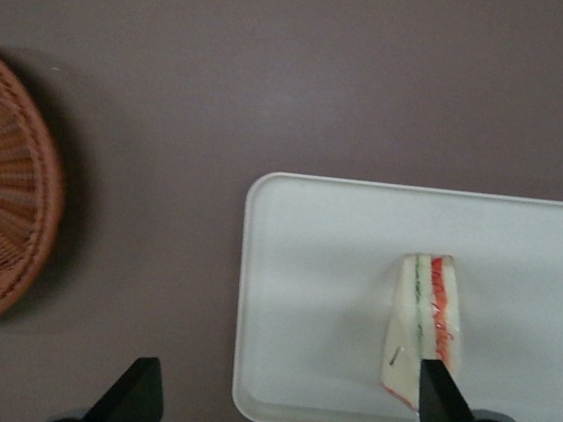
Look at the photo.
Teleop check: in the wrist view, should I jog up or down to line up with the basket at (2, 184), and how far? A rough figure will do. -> Up by 46 mm
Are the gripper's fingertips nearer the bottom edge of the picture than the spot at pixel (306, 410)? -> No
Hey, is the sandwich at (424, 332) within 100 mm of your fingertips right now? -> No
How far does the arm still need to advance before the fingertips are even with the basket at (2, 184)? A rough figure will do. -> 284 mm
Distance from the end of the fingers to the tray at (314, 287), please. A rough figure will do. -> 286 mm
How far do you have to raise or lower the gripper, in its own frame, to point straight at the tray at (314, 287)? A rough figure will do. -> Down by 60 mm
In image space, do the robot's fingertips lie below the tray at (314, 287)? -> Yes
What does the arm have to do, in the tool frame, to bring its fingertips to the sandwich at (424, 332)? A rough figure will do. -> Right by 102 mm / down by 84 mm / forward by 221 mm
